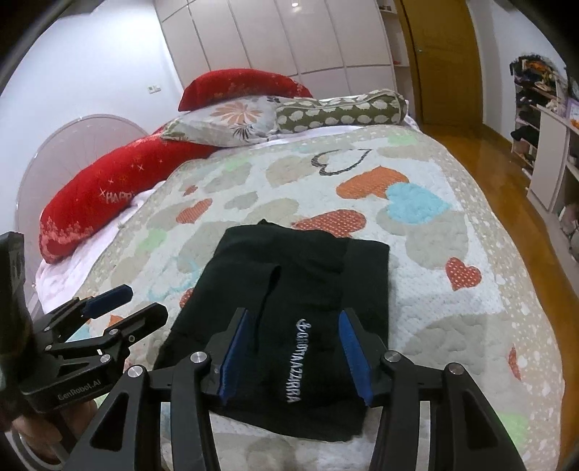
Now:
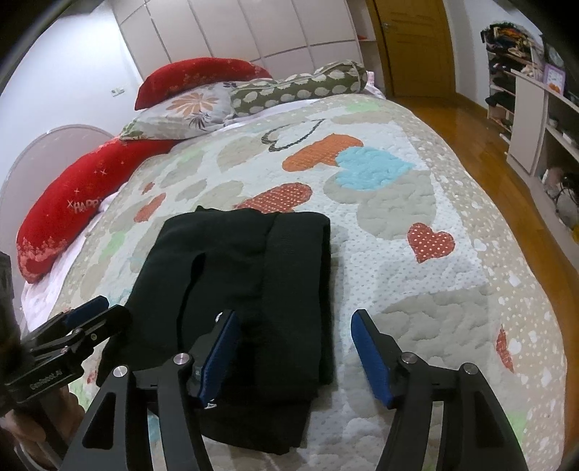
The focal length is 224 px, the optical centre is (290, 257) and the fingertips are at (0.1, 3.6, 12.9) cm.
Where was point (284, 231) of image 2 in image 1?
[357, 255]
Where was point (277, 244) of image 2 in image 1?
[351, 265]
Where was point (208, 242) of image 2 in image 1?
[282, 256]
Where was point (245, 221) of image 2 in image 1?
[321, 242]
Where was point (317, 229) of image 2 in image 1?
[382, 256]
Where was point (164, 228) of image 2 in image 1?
[227, 236]
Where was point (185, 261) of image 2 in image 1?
[259, 271]
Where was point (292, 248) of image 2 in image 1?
[365, 270]
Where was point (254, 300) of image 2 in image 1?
[332, 311]
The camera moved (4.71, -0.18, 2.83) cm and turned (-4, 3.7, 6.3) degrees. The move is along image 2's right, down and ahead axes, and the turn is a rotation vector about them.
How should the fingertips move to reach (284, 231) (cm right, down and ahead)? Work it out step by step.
Same point in image 1: (357, 255)
Lens distortion: small
With the camera's turn undone = (357, 255) rotated by (4, -3.7, -6.3) degrees = (340, 233)
Parallax in x = 340 - 284 = 56 px
Pixels from centre = 340 - 290 = 50 px
Depth = (focal length * move right - pixels from centre * move ahead) / parallax = (224 * 4.71 - 50 * 2.83) / 56 = (1055.04 - 141.5) / 56 = 913.54 / 56 = 16.3 cm
Right of the camera = (x - centre x) * depth / focal length = (284 - 290) * 16.3 / 224 = -0.4 cm
Down from the camera = (y - centre y) * depth / focal length = (231 - 257) * 16.3 / 224 = -1.9 cm
From the fingertips = (right, down, depth) - fingertips = (-0.4, -1.9, 16.3) - (0.1, 3.6, 12.9) = (-0.5, -5.5, 3.4) cm
Between the fingers? no
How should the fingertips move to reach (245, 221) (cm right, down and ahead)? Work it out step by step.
Same point in image 1: (321, 242)
Lens distortion: small
With the camera's turn undone = (321, 242) rotated by (4, -3.7, -6.3) degrees = (304, 224)
Parallax in x = 304 - 245 = 59 px
Pixels from centre = 304 - 290 = 14 px
Depth = (focal length * move right - pixels from centre * move ahead) / parallax = (224 * 4.71 - 14 * 2.83) / 59 = (1055.04 - 39.62) / 59 = 1015.42 / 59 = 17.2 cm
Right of the camera ≈ -3.6 cm
Down from the camera ≈ -2.9 cm
From the fingertips = (right, down, depth) - fingertips = (-3.6, -2.9, 17.2) - (0.1, 3.6, 12.9) = (-3.7, -6.5, 4.3) cm
Between the fingers? no
